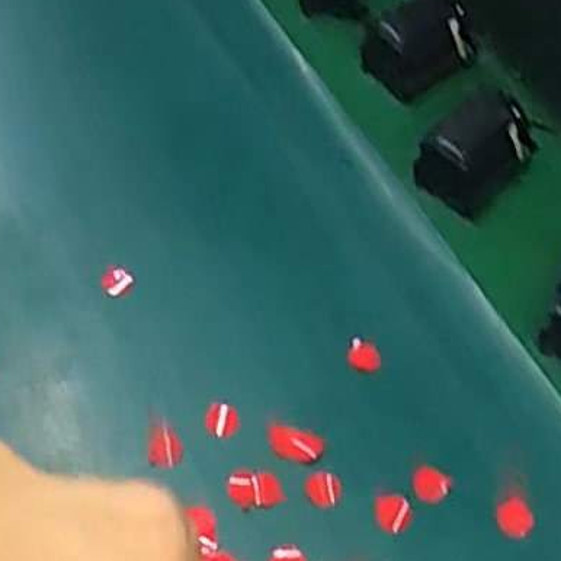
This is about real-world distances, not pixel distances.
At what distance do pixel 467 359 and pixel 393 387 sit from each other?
42 millimetres

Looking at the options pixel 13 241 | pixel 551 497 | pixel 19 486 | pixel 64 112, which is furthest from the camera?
pixel 64 112

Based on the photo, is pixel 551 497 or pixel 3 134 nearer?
pixel 551 497

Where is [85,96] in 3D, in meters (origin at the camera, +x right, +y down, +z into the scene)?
(-0.123, -0.114, 0.543)

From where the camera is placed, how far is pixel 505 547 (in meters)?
0.41

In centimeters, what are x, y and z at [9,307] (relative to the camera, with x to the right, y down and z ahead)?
(-14.7, 1.5, 46.1)

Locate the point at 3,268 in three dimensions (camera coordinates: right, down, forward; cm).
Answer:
(-15.4, -0.7, 47.4)

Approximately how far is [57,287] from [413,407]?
7.99 inches

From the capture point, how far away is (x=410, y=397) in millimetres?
448

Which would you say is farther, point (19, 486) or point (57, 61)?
point (57, 61)

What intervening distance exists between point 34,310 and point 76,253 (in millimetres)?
43

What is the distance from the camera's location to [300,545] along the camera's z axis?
400 millimetres

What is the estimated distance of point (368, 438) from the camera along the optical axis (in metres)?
0.43

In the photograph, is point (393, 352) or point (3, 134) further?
point (3, 134)

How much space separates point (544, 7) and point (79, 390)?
75.4 cm

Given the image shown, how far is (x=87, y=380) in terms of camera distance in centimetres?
43.9

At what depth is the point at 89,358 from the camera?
1.471ft

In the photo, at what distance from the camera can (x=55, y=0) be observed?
2.000 ft

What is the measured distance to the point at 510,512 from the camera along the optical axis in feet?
1.37

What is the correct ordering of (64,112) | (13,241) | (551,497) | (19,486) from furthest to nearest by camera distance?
(64,112) → (13,241) → (551,497) → (19,486)

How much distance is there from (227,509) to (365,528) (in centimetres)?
6.6

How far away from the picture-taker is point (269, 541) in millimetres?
400

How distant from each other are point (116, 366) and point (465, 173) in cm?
24.5
